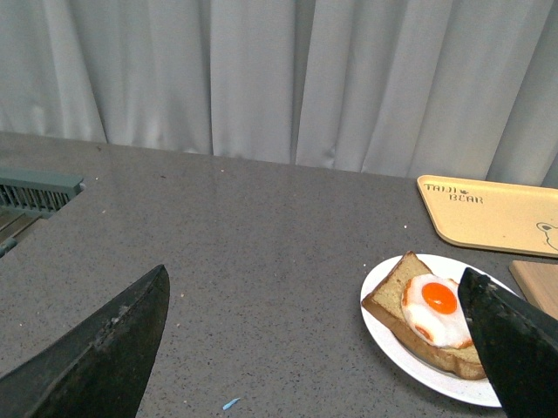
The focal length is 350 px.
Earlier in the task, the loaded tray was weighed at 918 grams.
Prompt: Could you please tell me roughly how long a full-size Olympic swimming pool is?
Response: 50 metres

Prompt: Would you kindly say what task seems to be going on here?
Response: The gripper seems to be handling or preparing a simple meal.

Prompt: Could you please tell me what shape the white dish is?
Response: The white dish is round.

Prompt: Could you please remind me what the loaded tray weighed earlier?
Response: The loaded tray weighed 918 grams.

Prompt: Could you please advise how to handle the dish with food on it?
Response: Keep it level and move slowly.

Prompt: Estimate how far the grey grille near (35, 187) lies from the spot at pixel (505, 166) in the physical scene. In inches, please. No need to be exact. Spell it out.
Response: Thirty-six inches

